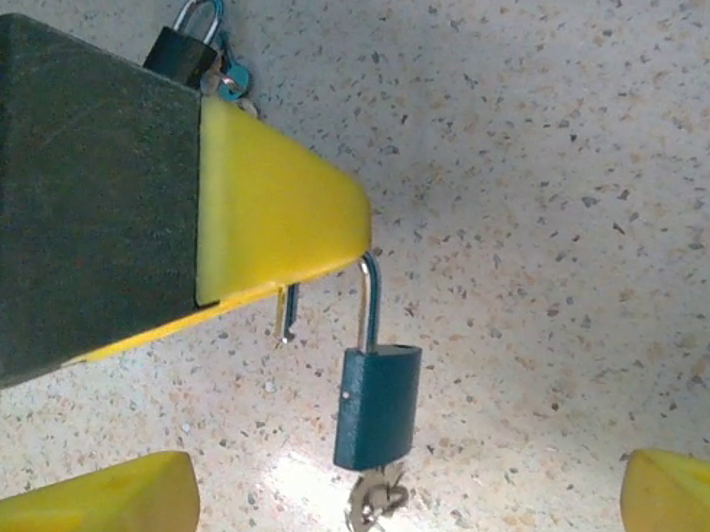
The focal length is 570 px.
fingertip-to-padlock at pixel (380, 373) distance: 1 inch
